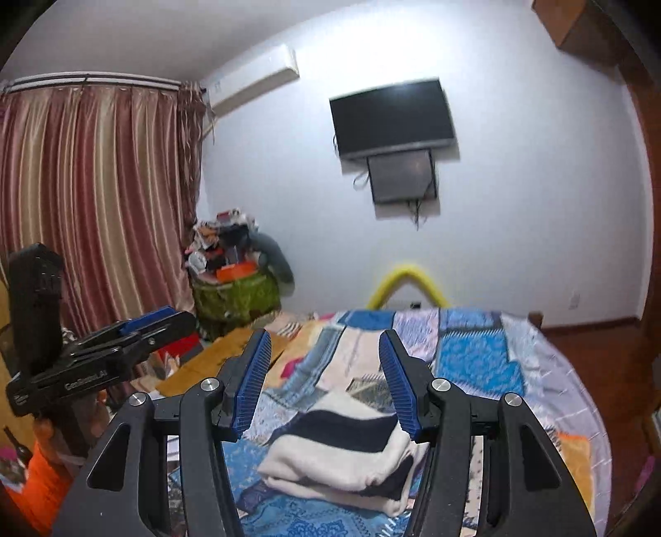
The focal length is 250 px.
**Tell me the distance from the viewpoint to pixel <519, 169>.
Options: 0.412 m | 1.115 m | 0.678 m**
1.115 m

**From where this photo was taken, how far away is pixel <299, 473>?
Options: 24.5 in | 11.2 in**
11.2 in

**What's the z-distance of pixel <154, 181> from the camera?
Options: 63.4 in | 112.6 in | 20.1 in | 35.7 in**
63.4 in

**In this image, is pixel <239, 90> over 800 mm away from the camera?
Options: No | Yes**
Yes

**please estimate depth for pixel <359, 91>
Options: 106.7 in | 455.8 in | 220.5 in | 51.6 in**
51.6 in

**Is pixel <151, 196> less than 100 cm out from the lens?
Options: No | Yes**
No

